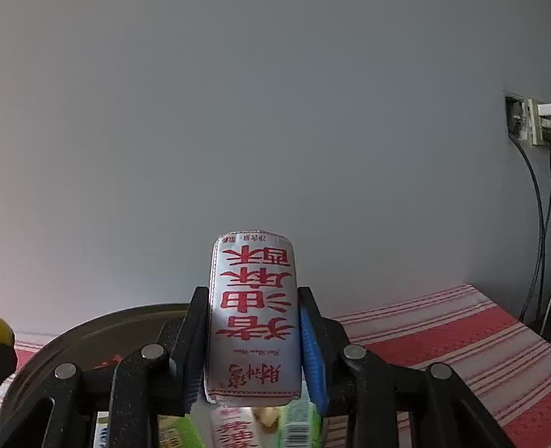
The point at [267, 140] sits 29.0 centimeters from the camera.
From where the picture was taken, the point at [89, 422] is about 5.7 centimeters away.
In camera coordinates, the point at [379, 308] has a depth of 39.4 centimeters.
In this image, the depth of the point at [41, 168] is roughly 26.0 centimeters.
